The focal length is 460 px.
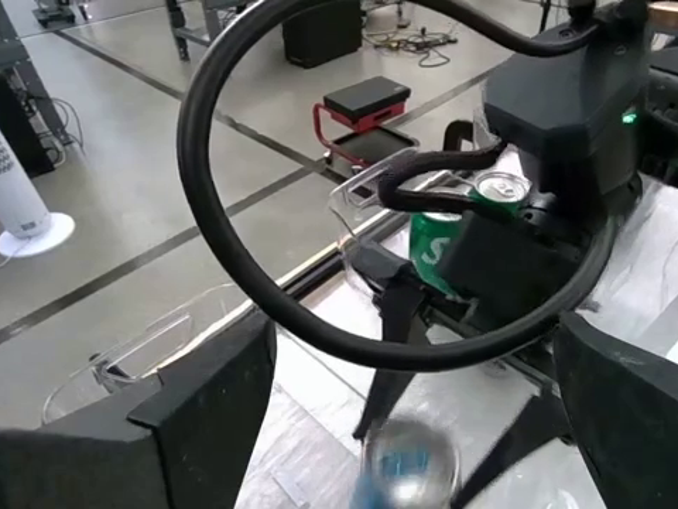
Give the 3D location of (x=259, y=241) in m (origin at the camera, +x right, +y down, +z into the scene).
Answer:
(-0.340, -0.057, 2.016)

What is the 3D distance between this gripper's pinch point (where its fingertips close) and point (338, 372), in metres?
0.357

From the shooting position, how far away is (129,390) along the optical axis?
0.231ft

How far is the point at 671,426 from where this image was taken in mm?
64

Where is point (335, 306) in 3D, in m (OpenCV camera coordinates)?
(-0.003, 0.058, 0.520)

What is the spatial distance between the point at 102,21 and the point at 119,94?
197.2cm

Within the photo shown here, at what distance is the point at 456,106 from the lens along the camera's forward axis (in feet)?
9.615

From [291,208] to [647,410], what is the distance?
2151 mm

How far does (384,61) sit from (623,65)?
145.28 inches

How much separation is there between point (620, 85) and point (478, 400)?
0.318 m

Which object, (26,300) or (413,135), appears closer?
(26,300)

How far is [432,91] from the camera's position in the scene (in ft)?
10.220

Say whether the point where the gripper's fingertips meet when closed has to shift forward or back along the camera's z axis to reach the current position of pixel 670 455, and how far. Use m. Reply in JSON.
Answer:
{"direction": "back", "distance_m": 0.044}

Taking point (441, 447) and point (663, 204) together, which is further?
point (663, 204)

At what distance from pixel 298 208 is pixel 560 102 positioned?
6.663ft

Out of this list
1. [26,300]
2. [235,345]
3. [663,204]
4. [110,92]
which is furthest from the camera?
[110,92]

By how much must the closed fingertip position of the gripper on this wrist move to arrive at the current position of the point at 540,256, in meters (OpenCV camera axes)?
(0.065, -0.019, 0.077)

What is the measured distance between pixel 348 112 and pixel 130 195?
1.157 meters

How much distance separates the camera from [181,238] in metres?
2.070

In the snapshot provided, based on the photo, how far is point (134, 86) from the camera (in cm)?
342.6

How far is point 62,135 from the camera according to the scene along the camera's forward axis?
271.5 cm

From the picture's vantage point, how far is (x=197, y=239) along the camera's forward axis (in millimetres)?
2054

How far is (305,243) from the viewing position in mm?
1977

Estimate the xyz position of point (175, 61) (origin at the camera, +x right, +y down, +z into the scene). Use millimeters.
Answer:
(-1297, -1543, 3768)

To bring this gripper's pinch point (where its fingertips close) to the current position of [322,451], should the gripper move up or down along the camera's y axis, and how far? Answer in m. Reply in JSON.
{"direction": "down", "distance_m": 0.150}

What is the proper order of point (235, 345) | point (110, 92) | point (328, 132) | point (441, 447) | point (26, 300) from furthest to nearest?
point (110, 92) > point (328, 132) > point (26, 300) > point (441, 447) > point (235, 345)

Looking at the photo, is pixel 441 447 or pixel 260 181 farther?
pixel 260 181
